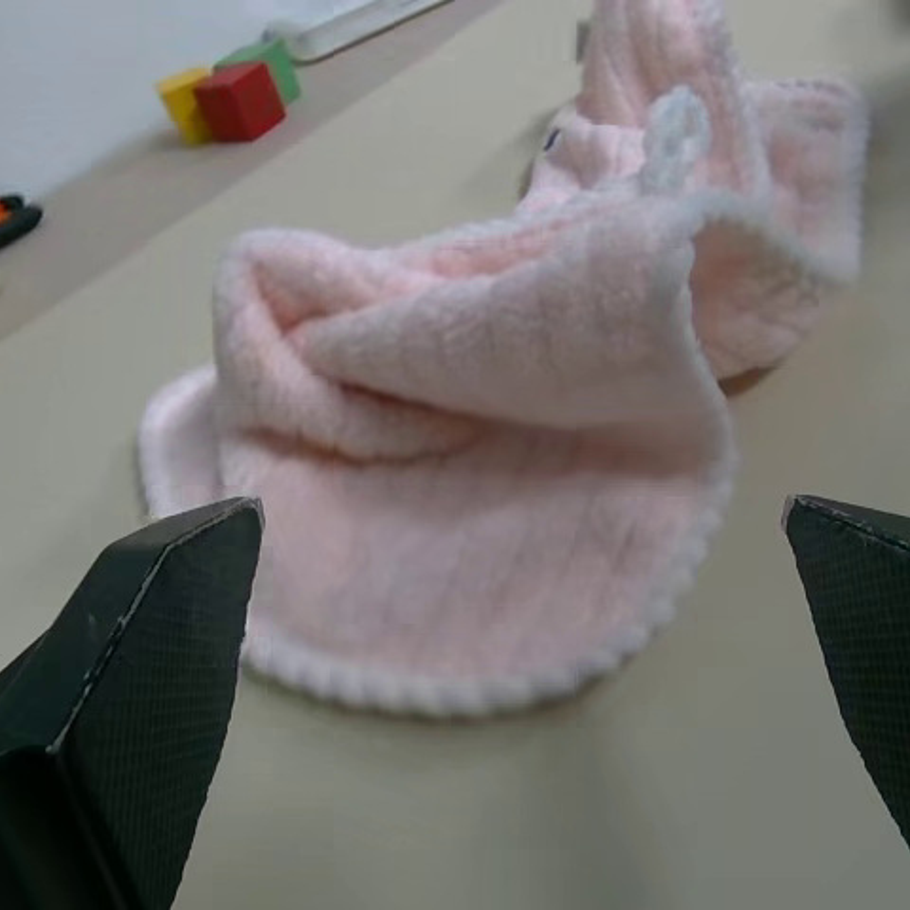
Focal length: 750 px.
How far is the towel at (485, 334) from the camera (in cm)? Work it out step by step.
True span ~ 13.2 cm
Edge pixels: (288, 229), (733, 466)
Span in the image = sqrt((733 - 288)**2 + (466 - 229)**2) = 504 px
Distance = focal length * true span / span in the image = 750 * 13.2 / 504 = 19.6 cm
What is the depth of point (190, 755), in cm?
7.4
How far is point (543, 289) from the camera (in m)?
0.155
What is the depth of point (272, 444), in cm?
21.8
